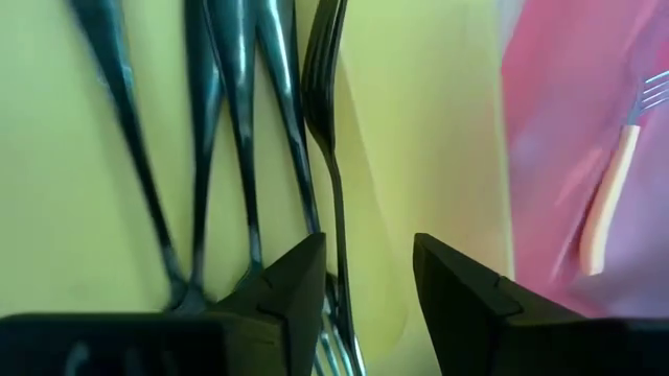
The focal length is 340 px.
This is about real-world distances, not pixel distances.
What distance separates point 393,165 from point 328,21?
70mm

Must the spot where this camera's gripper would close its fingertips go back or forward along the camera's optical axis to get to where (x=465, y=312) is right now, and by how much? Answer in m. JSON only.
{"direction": "back", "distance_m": 0.039}

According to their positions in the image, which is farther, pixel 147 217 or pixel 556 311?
pixel 147 217

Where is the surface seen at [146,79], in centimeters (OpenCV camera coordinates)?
(-6.0, -3.4, 10.6)

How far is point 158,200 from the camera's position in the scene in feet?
0.383

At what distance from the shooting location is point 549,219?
0.231 meters

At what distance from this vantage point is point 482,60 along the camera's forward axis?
0.167m

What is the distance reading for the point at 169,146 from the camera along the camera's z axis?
114 millimetres

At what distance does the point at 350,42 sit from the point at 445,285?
0.100 metres

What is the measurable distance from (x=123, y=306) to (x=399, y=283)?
0.399 ft

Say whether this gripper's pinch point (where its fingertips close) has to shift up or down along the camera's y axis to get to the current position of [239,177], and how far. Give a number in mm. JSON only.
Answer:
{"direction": "up", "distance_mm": 23}

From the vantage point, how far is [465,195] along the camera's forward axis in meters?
0.185

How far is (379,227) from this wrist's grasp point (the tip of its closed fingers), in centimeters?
5.4

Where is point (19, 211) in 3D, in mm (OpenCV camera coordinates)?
(-97, 7, 102)

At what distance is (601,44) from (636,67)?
0.050 meters

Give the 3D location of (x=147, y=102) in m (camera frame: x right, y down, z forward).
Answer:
(-0.061, -0.028, 0.107)

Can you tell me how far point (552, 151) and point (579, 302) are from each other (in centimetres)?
15.3

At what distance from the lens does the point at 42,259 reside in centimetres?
10.8

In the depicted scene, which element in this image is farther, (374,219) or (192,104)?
(374,219)

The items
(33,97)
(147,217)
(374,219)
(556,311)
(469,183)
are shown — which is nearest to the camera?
(556,311)

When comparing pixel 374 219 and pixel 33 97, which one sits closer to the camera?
pixel 33 97

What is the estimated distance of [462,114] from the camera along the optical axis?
171 mm

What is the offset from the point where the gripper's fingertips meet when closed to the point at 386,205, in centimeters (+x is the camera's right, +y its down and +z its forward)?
(1.2, -1.1, 5.3)

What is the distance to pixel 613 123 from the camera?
0.229 meters

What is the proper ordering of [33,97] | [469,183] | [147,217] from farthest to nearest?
[469,183] → [147,217] → [33,97]

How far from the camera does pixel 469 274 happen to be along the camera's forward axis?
0.075m

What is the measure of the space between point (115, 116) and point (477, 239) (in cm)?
18.4
